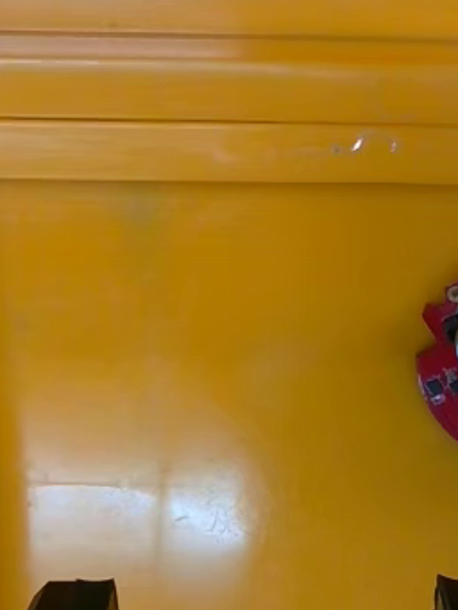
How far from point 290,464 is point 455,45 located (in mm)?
169

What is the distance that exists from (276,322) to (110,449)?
0.285 feet

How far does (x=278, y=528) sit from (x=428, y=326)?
108mm

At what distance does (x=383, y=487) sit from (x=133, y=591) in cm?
11.9

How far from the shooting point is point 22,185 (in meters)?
0.250

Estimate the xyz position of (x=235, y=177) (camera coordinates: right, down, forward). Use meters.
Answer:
(0.002, -0.033, 0.180)

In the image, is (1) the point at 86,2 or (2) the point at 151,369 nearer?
(1) the point at 86,2

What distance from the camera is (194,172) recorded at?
18.0cm

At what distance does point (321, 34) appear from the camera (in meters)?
0.224

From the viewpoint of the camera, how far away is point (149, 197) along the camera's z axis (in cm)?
24.8

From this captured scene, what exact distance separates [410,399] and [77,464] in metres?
0.136

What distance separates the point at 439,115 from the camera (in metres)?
0.170

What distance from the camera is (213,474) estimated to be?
0.290 m

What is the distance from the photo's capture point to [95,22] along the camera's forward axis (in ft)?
0.751

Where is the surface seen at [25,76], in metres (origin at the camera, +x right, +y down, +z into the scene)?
(-0.050, -0.057, 0.174)

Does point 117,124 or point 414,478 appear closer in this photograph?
point 117,124

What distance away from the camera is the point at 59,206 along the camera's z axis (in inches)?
9.92

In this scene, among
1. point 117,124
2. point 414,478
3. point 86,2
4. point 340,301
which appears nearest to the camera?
point 117,124

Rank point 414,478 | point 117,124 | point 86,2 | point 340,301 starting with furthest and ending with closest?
point 414,478 → point 340,301 → point 86,2 → point 117,124

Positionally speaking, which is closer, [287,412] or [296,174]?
[296,174]

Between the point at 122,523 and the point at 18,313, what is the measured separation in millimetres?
100

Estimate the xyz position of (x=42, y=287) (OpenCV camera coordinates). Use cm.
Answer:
(-6.8, -0.7, 26.4)

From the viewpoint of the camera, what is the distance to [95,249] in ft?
0.843
